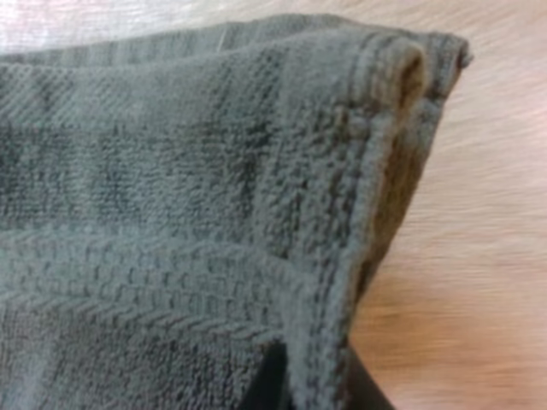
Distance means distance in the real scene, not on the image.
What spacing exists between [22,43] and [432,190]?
0.153 metres

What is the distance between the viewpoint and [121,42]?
17.0 cm

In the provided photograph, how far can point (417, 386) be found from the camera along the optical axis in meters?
0.211

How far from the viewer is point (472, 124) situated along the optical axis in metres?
0.197

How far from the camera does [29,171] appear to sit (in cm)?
16.4

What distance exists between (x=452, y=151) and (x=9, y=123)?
15.2 centimetres

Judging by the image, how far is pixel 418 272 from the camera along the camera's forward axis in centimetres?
20.4

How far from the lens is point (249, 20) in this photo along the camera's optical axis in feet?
0.586

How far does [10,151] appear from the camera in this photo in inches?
6.38

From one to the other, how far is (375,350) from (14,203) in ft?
0.464

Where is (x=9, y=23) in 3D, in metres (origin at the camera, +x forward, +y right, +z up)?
(0.178, -0.092, 0.064)

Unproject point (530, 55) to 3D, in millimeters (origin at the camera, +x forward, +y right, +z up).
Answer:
(197, 94, 59)

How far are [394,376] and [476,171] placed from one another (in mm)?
87

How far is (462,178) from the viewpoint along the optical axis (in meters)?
0.200

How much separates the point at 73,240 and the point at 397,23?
0.134 metres

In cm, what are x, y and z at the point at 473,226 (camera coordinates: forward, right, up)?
(20.3, 7.5, -0.5)

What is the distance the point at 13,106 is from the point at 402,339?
0.161 meters

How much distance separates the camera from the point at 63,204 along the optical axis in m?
0.164
